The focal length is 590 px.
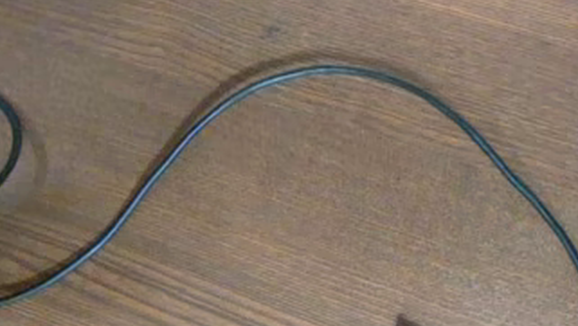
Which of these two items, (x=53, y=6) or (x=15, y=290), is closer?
(x=15, y=290)

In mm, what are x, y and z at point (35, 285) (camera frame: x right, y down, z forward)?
(-170, 82, 407)

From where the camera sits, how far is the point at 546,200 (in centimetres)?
38.6

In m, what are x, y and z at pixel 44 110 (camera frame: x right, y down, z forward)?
(-0.177, -0.038, 0.437)

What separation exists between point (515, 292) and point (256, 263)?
172 millimetres

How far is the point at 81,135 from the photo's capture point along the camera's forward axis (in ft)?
1.409

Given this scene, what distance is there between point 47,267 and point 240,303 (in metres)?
0.135

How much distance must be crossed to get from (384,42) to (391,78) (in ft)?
0.095

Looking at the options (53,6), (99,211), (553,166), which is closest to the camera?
(553,166)

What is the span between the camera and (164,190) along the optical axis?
0.414 m

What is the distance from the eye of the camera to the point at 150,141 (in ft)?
1.390

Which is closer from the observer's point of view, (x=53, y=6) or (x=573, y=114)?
(x=573, y=114)

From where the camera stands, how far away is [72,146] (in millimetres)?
429

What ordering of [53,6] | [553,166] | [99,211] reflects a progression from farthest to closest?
[53,6]
[99,211]
[553,166]

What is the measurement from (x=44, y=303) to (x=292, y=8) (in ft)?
0.886

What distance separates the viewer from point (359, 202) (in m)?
0.399

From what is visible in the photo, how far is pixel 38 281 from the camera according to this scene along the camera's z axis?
0.409 m

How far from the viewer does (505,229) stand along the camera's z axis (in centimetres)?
38.4

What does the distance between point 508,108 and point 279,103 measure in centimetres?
16.2

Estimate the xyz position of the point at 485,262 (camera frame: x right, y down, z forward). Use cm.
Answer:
(13.1, 6.6, 38.1)

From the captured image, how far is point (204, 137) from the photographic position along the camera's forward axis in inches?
16.54

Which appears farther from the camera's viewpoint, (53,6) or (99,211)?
(53,6)

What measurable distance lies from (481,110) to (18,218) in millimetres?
333
